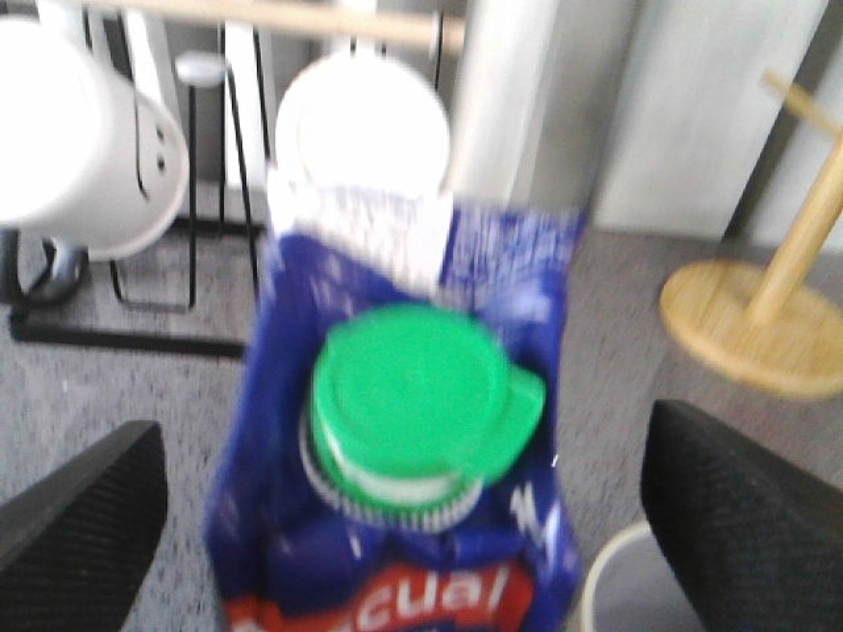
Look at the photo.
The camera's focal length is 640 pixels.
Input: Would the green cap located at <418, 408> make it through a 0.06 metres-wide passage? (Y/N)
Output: Y
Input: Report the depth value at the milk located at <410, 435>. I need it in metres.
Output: Close to 0.095 metres.
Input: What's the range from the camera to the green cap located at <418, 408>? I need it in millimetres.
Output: Its depth is about 98 millimetres.
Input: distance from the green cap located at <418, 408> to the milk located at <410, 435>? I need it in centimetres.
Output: 0.4 centimetres or so.
